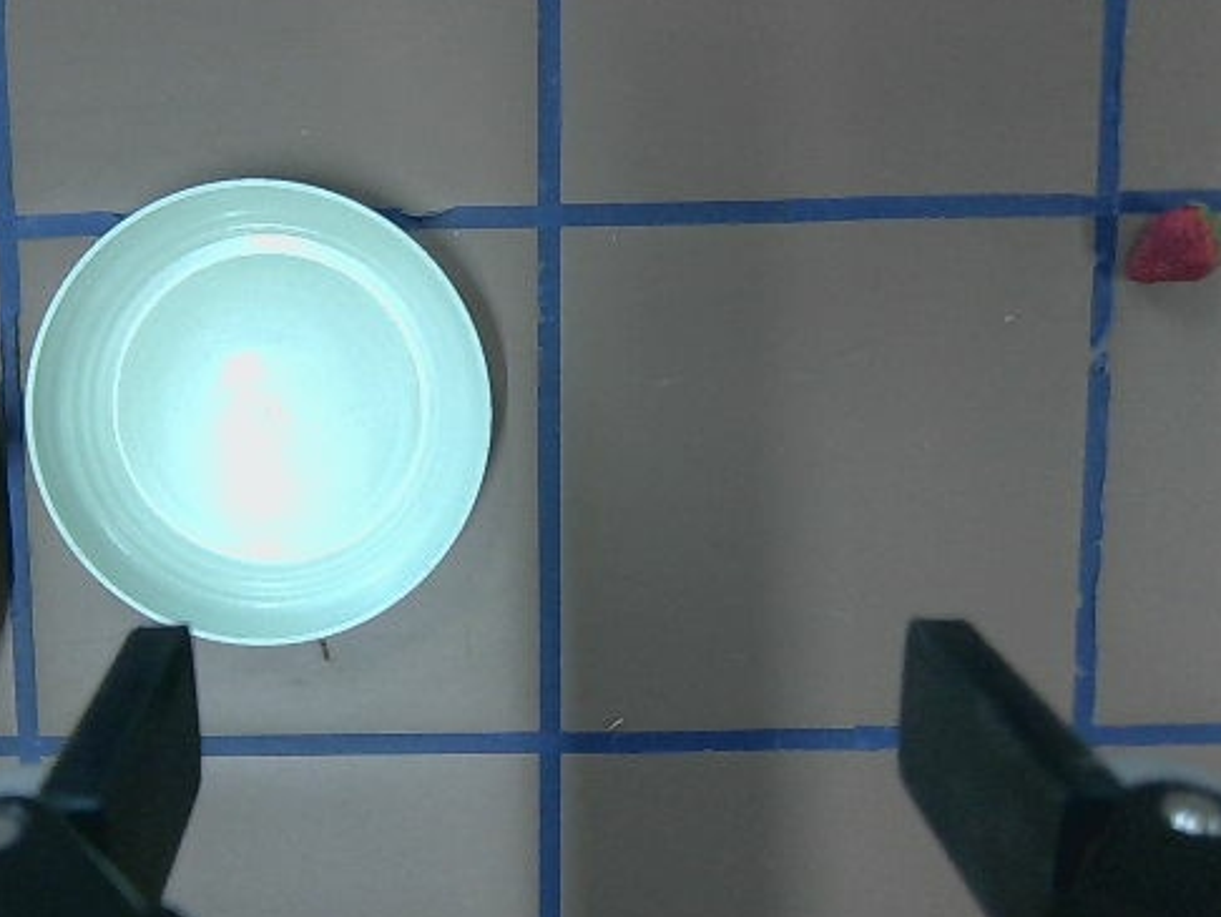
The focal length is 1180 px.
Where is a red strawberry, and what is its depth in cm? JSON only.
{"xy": [1182, 247], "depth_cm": 47.8}
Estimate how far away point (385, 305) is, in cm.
50.8
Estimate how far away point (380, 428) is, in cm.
51.5
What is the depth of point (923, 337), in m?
0.510
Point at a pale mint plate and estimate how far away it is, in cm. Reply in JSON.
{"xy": [260, 398], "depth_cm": 51.6}
